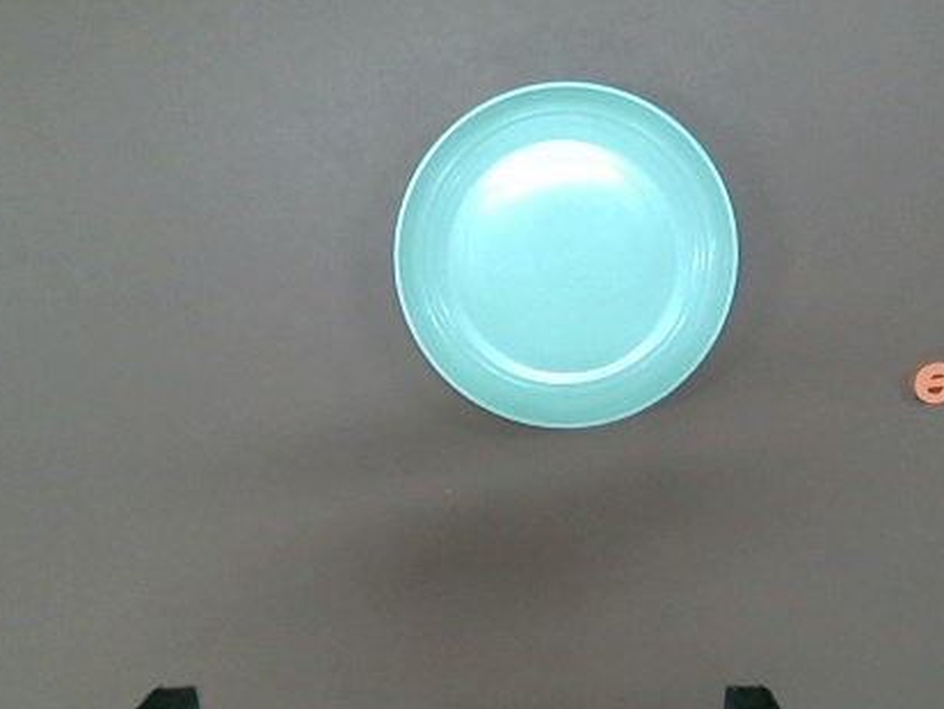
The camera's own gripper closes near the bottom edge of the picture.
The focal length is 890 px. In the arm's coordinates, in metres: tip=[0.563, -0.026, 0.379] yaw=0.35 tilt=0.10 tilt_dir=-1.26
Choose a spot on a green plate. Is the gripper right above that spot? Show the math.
Green plate: at (563, 255)
Spot straight below the gripper: (506, 356)
Gap right in the picture ≈ 0.035 m
Gap up in the picture ≈ 0.060 m
Picture right, in the arm's axes = (cos(yaw), sin(yaw)) = (cos(0.35), sin(0.35)) = (0.939, 0.343)
Picture up, in the arm's axes = (-sin(yaw), cos(yaw)) = (-0.343, 0.939)
Move = gap right * picture right + gap up * picture up = 0.035 * (0.939, 0.343) + 0.060 * (-0.343, 0.939) = (0.012, 0.068) m
Target = tip + move = (0.563, -0.026) + (0.012, 0.068) = (0.575, 0.042) m
Length of the move = sqrt(0.012^2 + 0.068^2) = 0.069 m
Lined up (within 0.02 m)? 0.069 >= 0.02, so no
